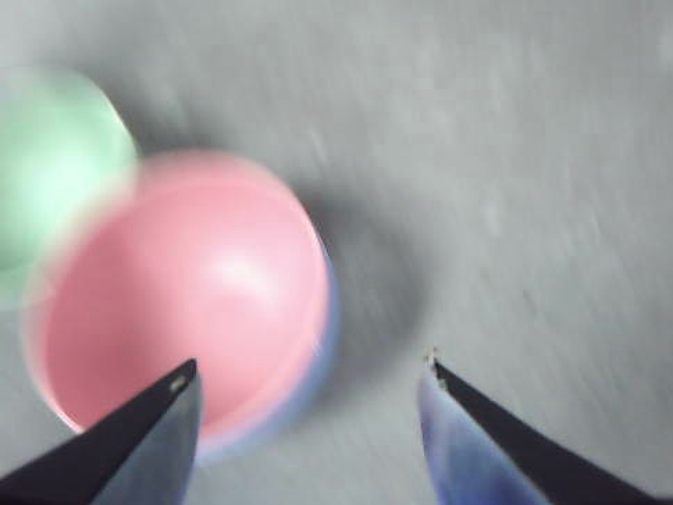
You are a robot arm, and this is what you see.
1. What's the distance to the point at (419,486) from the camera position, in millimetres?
around 327 mm
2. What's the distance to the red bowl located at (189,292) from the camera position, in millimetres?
around 385 mm
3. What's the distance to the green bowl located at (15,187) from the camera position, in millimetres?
around 443 mm
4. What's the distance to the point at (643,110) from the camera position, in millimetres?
around 373 mm
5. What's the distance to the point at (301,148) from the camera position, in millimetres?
around 422 mm
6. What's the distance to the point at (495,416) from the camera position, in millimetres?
around 105 mm
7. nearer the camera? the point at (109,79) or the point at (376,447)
the point at (376,447)
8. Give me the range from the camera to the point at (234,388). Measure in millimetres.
around 351 mm
